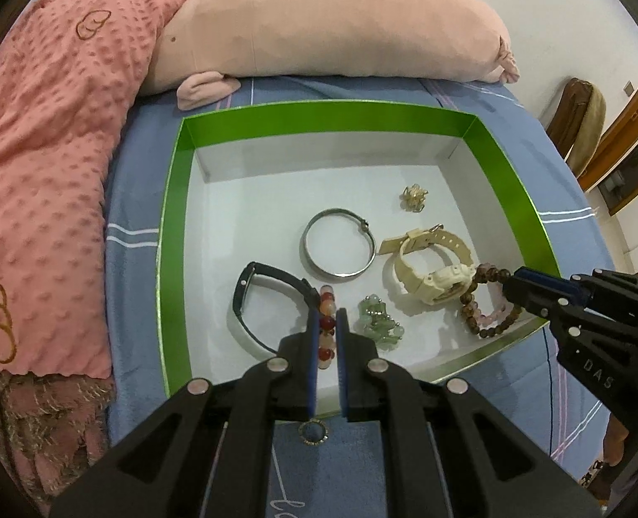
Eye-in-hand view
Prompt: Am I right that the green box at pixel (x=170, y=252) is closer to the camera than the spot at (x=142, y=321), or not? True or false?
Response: true

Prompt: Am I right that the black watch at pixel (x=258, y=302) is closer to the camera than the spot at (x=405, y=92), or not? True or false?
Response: true

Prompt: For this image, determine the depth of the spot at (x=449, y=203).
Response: 23.6 centimetres

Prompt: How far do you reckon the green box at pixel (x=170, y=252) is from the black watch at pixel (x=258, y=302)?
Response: 7.7 centimetres

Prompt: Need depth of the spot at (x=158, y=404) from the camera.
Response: 14.8 centimetres

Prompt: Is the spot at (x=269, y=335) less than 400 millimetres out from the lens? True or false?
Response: true

